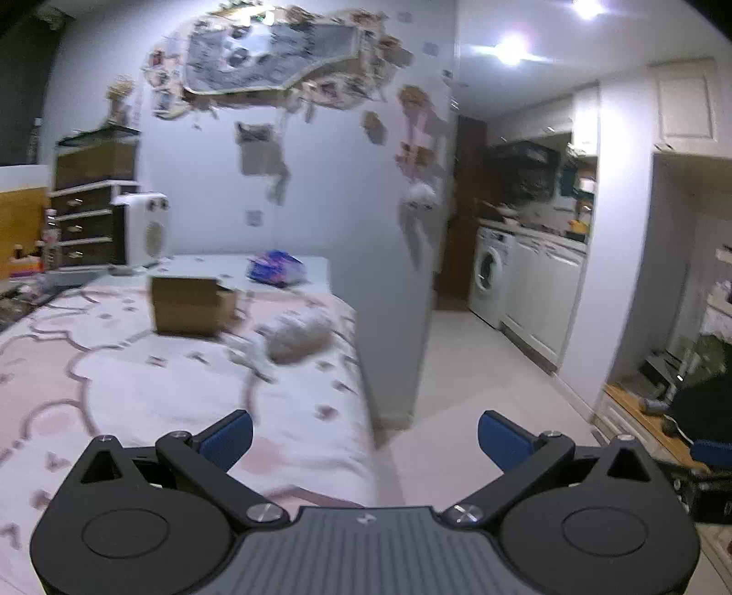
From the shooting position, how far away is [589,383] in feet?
5.330

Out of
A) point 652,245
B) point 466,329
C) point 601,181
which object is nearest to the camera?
point 652,245

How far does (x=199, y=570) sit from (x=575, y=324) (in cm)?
216.7

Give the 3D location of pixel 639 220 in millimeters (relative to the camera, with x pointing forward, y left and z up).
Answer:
(1213, -1350, 565)

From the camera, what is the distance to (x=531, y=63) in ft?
4.655

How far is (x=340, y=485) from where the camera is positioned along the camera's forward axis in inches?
9.76

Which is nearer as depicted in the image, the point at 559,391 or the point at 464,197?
the point at 559,391

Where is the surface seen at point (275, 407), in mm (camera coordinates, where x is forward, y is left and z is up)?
(338, 93, -74)

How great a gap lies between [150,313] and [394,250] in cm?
87.4

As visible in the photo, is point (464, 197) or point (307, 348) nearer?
point (307, 348)

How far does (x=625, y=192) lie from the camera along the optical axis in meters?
1.281

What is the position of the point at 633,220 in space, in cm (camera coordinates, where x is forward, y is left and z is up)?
(125.7, -134.3, 57.4)

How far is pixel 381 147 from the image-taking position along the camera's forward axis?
1058 mm

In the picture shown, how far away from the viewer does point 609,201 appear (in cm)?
142.1

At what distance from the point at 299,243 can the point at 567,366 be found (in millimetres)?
1707

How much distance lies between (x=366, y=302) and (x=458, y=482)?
2.566ft

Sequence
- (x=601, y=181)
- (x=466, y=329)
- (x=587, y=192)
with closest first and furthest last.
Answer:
(x=601, y=181)
(x=587, y=192)
(x=466, y=329)

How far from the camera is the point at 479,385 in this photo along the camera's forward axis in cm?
193.0

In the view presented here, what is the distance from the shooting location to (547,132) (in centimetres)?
196.6

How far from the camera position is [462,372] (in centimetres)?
207.4

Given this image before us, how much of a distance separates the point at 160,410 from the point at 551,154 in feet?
10.563

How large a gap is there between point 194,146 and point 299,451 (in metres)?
1.175

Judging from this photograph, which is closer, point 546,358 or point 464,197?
point 546,358
